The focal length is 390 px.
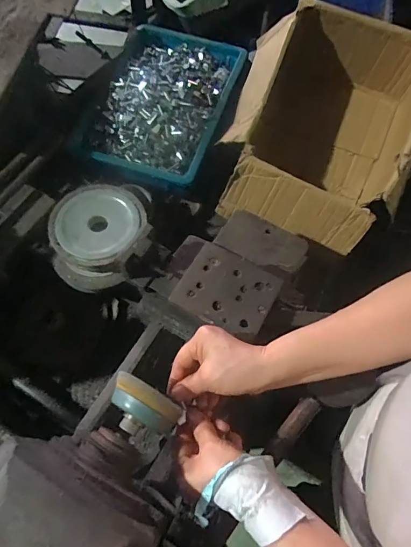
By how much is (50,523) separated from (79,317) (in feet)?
1.47

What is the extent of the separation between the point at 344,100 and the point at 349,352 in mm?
684

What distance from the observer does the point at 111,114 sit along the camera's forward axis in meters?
0.77

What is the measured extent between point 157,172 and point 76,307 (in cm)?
28.5

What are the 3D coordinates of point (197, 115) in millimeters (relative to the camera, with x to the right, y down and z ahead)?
(-15, -305, 755)

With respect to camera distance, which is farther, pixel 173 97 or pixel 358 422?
pixel 173 97

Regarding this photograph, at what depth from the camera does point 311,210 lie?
686mm

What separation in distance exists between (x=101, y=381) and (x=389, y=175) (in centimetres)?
70.8

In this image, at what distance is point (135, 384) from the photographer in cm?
36.9

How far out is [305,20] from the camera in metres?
0.72

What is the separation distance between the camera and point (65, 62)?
1376 millimetres

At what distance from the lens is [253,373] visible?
0.36 meters

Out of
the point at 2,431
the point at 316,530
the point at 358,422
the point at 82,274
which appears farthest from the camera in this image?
the point at 82,274

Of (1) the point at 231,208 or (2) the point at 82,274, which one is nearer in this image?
(2) the point at 82,274

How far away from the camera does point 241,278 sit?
477 millimetres

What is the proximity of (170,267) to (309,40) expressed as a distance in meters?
0.55

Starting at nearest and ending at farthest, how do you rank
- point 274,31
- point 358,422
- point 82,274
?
point 358,422 < point 82,274 < point 274,31

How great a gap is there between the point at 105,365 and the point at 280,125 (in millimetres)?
638

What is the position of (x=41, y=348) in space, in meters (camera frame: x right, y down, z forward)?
(-0.279, 0.128, 0.665)

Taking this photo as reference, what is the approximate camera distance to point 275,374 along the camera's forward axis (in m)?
0.36

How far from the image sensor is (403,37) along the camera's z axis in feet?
2.28

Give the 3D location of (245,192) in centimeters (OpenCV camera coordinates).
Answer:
(7.2, -14.9, 71.6)

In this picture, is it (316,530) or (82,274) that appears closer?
(316,530)
